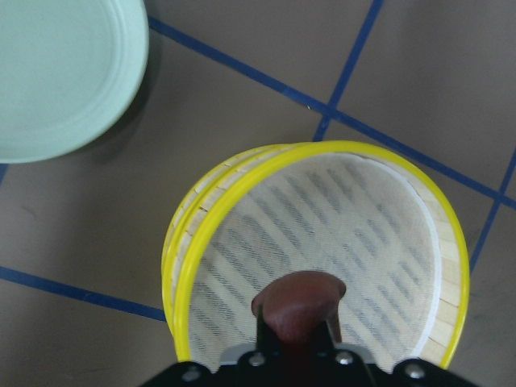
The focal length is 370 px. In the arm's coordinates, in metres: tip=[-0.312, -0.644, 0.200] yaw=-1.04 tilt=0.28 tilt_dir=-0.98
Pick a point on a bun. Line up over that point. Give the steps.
Bun: at (298, 305)
Where the gripper would land: (237, 264)
Error right in the picture ≈ -0.004 m
Error up in the picture ≈ 0.019 m (measured parallel to the ground, though from here the point appears below the landing spot)
Picture right, in the arm's axes = (cos(yaw), sin(yaw)) = (cos(-1.04), sin(-1.04)) = (0.506, -0.862)
Picture up, in the arm's axes = (-sin(yaw), cos(yaw)) = (0.862, 0.506)
Move = error right × picture right + error up × picture up = -0.004 × (0.506, -0.862) + 0.019 × (0.862, 0.506) = (0.014, 0.013) m
Target = tip + move = (-0.312, -0.644) + (0.014, 0.013) = (-0.298, -0.631) m
Length of the move = √(0.014² + 0.013²) = 0.019 m
Lined up before moving (within 0.02 m)? 0.019 < 0.02, so yes
